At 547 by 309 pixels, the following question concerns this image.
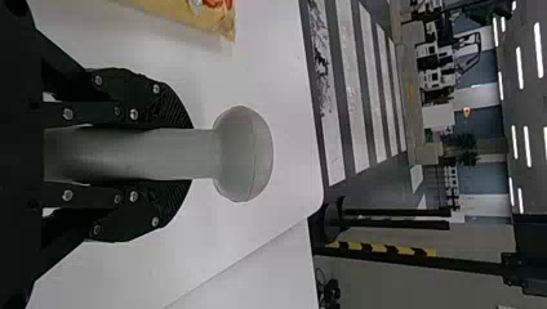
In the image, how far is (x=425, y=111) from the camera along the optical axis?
25.548 ft

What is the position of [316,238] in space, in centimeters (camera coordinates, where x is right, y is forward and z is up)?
(30.3, 218.9, -67.1)

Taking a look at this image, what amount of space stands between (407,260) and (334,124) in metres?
1.624

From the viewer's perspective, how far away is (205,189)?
345 mm

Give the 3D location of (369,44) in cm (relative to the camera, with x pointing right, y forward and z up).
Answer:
(135.3, 411.7, 161.2)

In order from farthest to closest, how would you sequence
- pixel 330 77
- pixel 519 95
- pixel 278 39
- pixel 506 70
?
1. pixel 506 70
2. pixel 519 95
3. pixel 330 77
4. pixel 278 39

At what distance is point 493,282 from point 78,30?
2.327 m

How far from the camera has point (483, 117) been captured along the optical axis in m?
11.765

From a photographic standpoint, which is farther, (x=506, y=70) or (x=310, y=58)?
(x=506, y=70)

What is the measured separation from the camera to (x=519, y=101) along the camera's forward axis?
28.623 ft

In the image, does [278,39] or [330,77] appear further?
[330,77]

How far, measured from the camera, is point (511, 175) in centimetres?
1110.3

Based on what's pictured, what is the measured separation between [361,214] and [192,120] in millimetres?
2505

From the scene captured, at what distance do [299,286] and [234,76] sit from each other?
1.423ft

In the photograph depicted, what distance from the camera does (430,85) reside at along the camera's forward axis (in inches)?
320.34

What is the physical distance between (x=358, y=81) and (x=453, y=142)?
1121.2 centimetres

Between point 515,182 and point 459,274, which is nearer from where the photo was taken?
point 459,274

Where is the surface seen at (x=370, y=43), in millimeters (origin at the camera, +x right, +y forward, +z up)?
(1390, 4171, 1652)

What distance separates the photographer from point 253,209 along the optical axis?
16.34 inches

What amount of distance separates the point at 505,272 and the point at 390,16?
588.1 centimetres

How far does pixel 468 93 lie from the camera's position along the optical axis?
1196.7 cm

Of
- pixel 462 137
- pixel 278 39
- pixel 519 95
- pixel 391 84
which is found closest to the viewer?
pixel 278 39

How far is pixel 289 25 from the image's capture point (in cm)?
55.8
